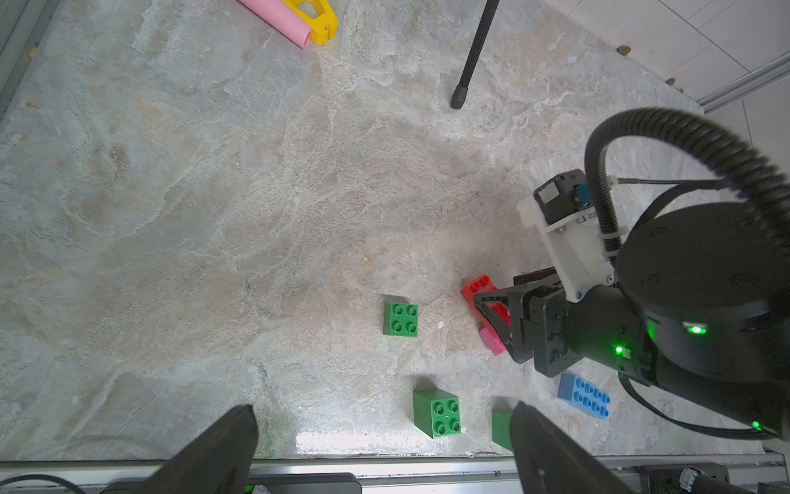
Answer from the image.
To fit around the green brick seen at column 437, row 412, the fingers should spread 4.5 cm.
The image puts the green brick seen at column 437, row 412 at a depth of 26.6 cm.
